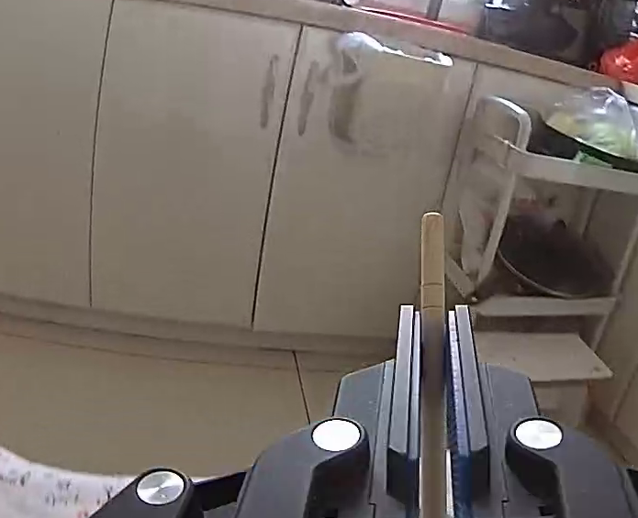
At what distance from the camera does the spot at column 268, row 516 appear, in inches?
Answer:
~2.8 in
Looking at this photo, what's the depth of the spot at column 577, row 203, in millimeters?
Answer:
~1195 mm
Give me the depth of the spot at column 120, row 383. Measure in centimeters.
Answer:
~112.4 cm
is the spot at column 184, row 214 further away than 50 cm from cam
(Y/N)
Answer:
Y
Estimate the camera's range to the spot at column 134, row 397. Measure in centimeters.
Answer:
~110.0 cm
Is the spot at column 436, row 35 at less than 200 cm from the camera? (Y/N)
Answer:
Y
